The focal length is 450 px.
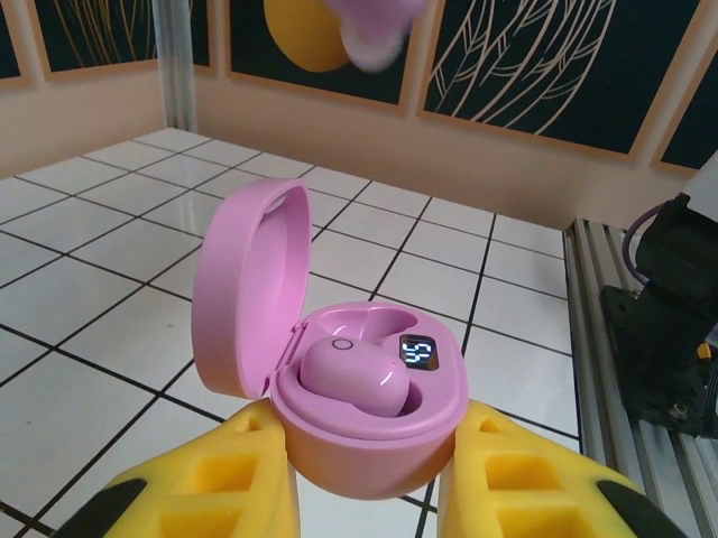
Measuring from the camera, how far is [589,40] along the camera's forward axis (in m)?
0.589

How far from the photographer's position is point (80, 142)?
667 mm

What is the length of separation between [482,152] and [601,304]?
31.4cm

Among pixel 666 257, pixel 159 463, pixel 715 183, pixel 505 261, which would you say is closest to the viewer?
pixel 159 463

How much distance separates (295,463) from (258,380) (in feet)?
0.058

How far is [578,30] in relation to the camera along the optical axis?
587mm

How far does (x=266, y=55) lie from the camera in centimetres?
74.3

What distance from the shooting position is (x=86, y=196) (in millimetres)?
552

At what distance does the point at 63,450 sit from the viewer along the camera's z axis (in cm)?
27.6

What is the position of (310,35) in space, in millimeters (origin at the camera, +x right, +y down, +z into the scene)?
(-75, -379, 706)

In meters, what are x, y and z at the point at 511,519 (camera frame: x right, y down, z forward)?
(0.020, 0.032, 0.058)

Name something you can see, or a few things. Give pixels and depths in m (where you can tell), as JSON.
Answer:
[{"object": "lid", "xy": [248, 286]}, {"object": "lit number display", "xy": [417, 354], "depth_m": 0.098}, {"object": "open pink charging case", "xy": [370, 430], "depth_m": 0.073}]

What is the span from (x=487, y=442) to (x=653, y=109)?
700 mm

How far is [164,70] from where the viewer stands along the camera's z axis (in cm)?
78.0

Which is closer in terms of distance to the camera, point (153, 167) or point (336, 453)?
point (336, 453)

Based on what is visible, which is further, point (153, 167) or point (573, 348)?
point (153, 167)

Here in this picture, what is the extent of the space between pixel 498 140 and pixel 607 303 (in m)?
0.315

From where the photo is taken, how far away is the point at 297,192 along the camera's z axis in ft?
0.348
